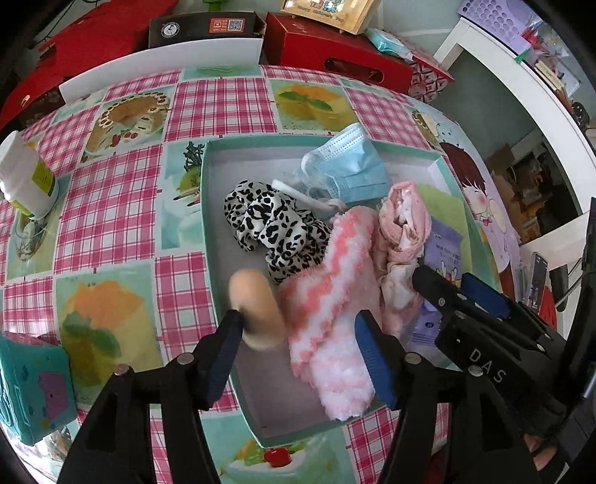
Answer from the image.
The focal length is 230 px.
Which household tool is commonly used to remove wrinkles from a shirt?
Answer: A clothes iron
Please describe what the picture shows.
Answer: The picture shows black gripper fingers above a teal-rimmed tray containing a blue face mask, a black-and-white patterned cloth, pink fabric items and a beige rounded object, all on a pink-and-white checkered tablecloth with food pictures.
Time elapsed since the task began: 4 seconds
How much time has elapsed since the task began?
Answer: 4 seconds
Camera-to-blue face mask at <349, 168> range, in millimetres? Digits only.
Answer: 180
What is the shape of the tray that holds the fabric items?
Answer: The tray is rectangular with rounded corners.
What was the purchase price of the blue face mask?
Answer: The price of the face mask cannot be determined from the photograph.
